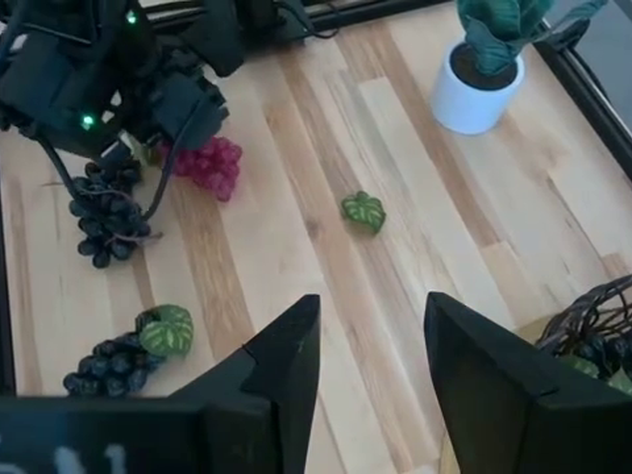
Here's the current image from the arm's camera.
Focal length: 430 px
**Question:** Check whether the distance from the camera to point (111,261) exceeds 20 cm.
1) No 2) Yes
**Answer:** 2) Yes

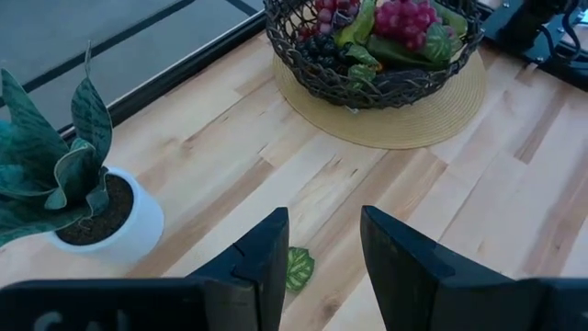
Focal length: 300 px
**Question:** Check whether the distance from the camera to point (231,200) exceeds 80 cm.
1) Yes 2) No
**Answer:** 2) No

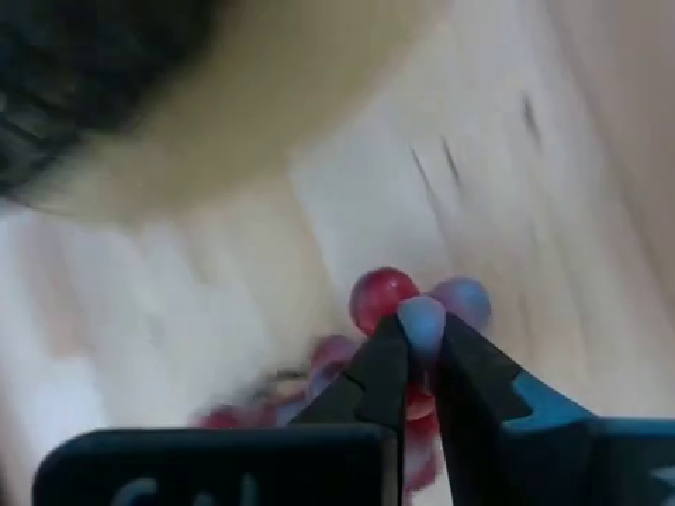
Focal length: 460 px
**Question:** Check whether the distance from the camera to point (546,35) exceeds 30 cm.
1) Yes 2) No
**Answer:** 2) No

